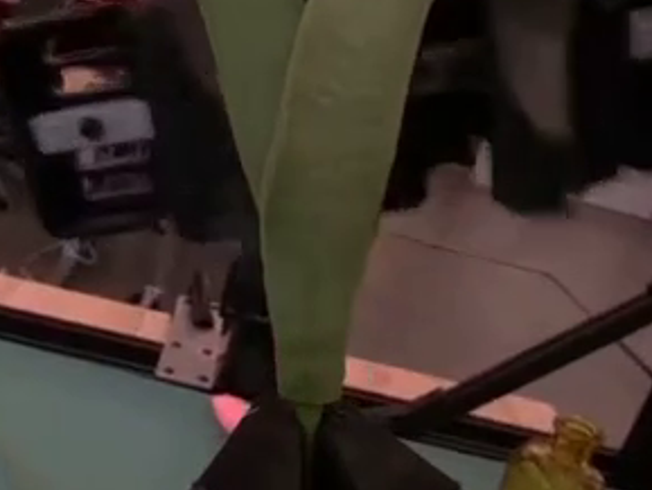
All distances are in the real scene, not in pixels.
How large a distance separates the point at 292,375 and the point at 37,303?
662 millimetres

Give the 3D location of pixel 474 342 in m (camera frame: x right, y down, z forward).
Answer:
(0.687, 0.459, 3.488)

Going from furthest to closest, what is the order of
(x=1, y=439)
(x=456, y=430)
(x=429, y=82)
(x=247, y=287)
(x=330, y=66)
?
(x=456, y=430)
(x=247, y=287)
(x=1, y=439)
(x=429, y=82)
(x=330, y=66)

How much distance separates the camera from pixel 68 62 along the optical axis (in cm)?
16.6

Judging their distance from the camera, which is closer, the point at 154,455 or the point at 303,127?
the point at 303,127

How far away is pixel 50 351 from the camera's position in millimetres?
614

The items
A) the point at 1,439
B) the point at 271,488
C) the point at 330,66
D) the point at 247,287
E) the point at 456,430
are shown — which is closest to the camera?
the point at 271,488

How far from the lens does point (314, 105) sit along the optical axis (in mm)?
97

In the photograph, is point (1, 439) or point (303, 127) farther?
point (1, 439)

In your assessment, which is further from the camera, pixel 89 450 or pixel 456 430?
pixel 456 430

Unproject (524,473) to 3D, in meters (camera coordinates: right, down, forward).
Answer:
(0.134, 0.155, 0.500)

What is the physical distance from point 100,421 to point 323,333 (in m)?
0.486

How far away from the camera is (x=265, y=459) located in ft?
0.262

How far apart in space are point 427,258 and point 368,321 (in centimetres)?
130.0

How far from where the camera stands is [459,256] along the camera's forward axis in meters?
4.781

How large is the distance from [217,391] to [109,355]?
4.15 inches

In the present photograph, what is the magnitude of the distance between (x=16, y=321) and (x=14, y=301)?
0.178ft

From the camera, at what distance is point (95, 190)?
0.577ft

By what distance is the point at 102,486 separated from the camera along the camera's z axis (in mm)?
473

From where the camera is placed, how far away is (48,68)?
0.167 meters

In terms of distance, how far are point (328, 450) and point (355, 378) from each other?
2.197 feet

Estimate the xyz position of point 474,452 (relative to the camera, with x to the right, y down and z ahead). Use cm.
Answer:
(13.1, 18.5, 65.2)

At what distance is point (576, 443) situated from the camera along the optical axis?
1.631ft
